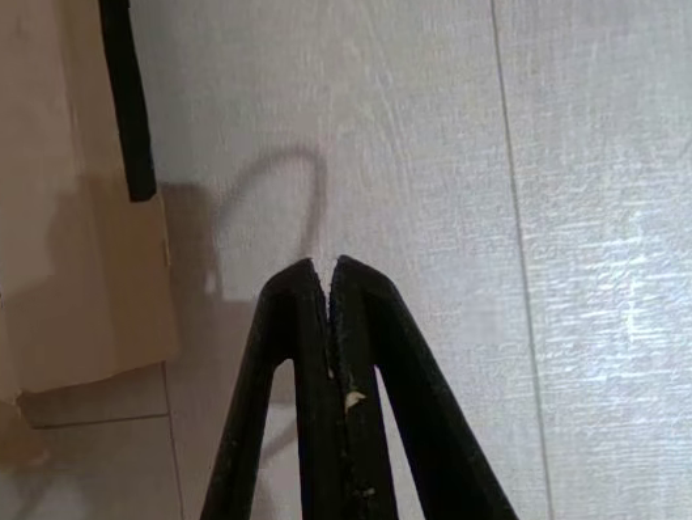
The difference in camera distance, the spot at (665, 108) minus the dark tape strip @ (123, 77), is 7.7cm.
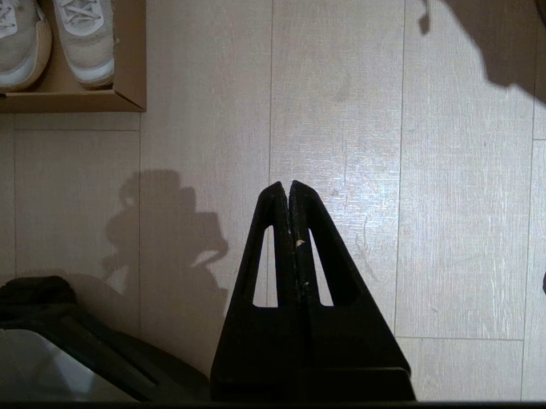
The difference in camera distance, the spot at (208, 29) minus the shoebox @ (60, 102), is 7.4cm.
